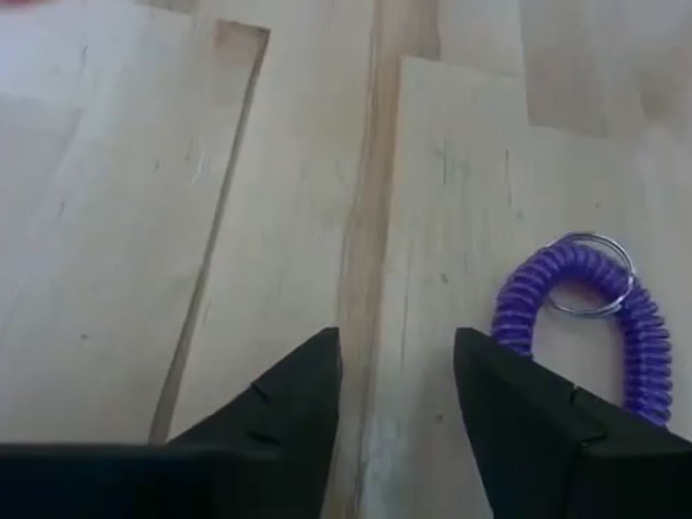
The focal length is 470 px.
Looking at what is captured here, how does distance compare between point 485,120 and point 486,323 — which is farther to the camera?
point 485,120

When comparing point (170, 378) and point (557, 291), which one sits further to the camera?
point (557, 291)

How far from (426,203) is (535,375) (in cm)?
6.4

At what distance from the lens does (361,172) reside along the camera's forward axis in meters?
0.132

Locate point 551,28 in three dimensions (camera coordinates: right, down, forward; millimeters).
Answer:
(75, -85, 169)

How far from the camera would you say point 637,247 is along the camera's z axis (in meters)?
0.134

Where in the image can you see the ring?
[596,325]

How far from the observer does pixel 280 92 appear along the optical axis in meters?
0.140

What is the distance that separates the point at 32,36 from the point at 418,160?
0.386ft

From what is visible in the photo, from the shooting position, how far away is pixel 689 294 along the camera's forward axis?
130 millimetres

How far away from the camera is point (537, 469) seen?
0.067 m

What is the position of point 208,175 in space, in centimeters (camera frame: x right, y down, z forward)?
(-3.7, -2.2, 12.6)

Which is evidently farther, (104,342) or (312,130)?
(312,130)

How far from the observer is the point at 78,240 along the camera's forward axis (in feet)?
0.373

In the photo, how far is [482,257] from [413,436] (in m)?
0.051

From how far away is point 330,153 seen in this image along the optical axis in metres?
0.133

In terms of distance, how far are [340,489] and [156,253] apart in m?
0.070

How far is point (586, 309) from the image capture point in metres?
0.123
